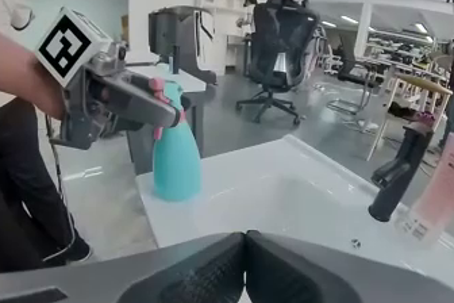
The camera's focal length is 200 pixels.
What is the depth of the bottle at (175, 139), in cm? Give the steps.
Physical size ≈ 5.9 cm
Endpoints: (156, 140), (194, 139)
Size in pixels = √((194 - 156)² + (140 - 139)²) = 38 px
Distance from the camera = focal length × physical size / size in pixels = 200 × 5.9 / 38 = 31.1 cm
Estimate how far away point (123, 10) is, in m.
4.348
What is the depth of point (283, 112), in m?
2.332
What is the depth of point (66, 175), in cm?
143.6
